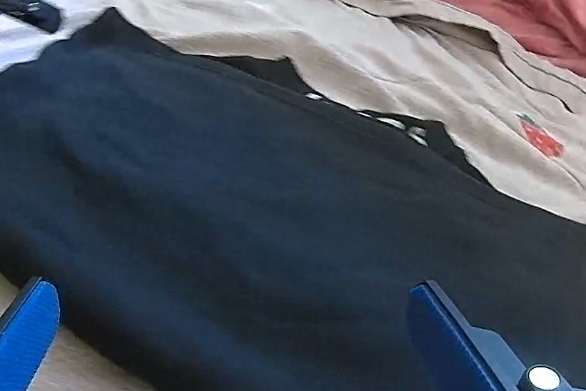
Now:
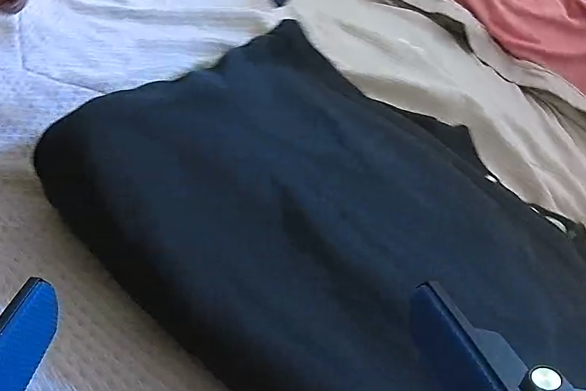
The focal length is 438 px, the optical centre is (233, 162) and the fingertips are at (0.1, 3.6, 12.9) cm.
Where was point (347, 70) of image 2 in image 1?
[172, 37]
